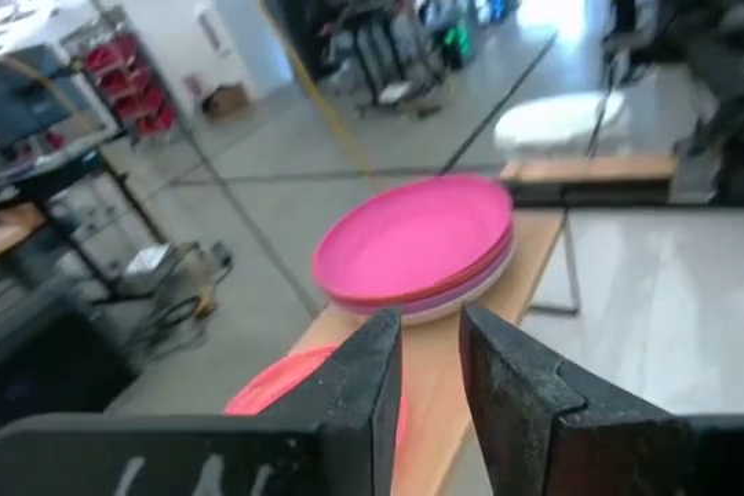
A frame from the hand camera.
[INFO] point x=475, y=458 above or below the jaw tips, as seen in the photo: below
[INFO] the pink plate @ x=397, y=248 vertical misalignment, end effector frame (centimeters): down by 9.8
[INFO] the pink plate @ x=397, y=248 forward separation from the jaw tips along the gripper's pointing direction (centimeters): 33.7
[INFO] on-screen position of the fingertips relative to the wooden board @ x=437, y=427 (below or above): above
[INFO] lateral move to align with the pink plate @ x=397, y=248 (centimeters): left by 0.7
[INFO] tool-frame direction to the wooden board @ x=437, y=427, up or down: down
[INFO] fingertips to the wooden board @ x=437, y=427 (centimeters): 22.4
